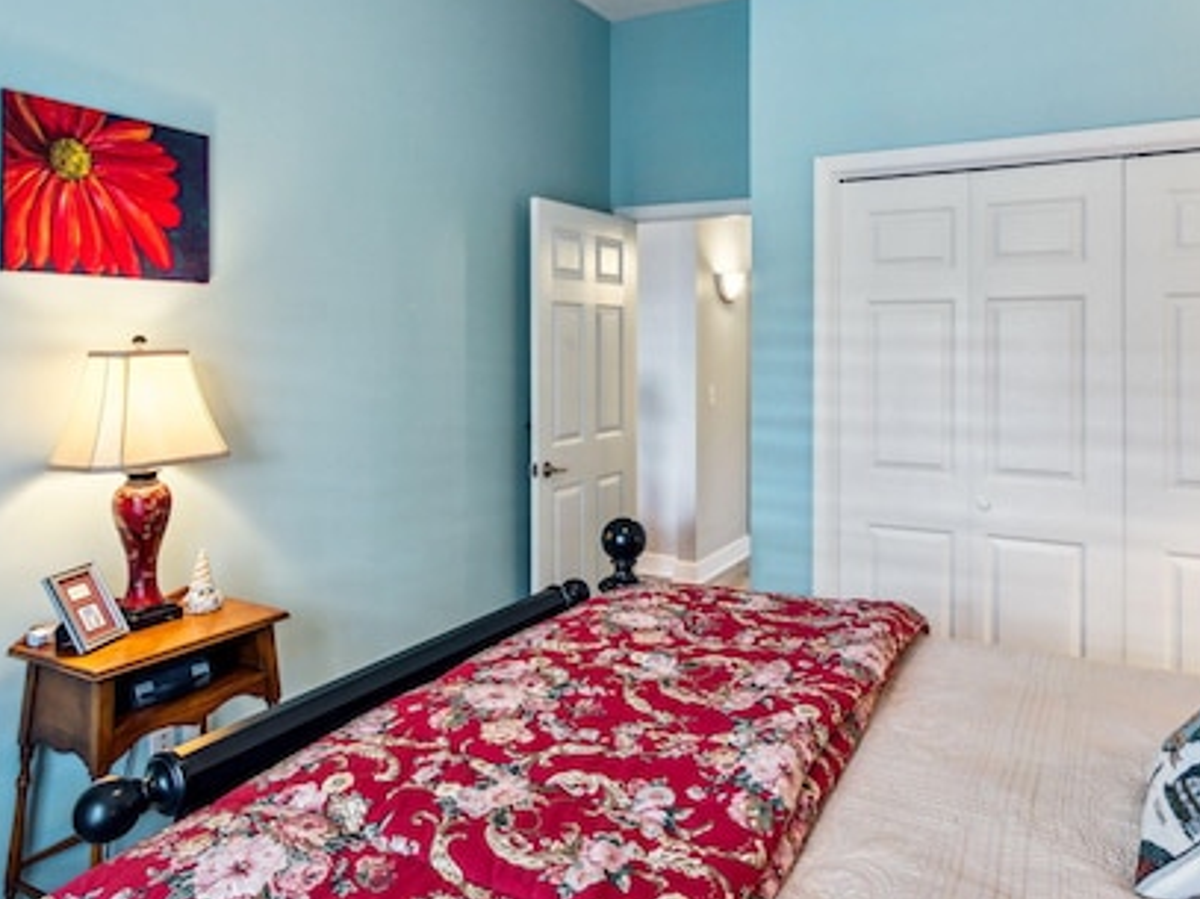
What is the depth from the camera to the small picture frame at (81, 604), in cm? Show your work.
Edges: (66, 569), (101, 647)
True size across the line of sight ≈ 18.1 cm
Apparent size = √((101 − 66)² + (647 − 569)²) = 85 px
Focal length ≈ 850 px
Depth = focal length × true size / apparent size = 850 × 18.1 / 85 = 181.0 cm
